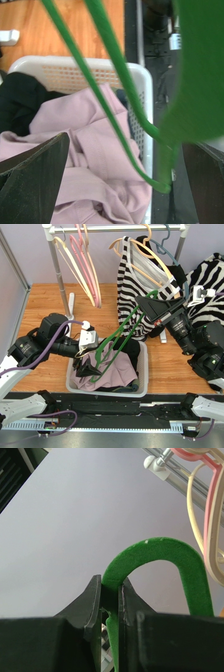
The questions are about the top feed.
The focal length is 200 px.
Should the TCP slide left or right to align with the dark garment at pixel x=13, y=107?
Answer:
From what I can see, left.
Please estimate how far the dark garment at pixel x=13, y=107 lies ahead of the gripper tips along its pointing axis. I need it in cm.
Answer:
15.4 centimeters in the pointing direction.
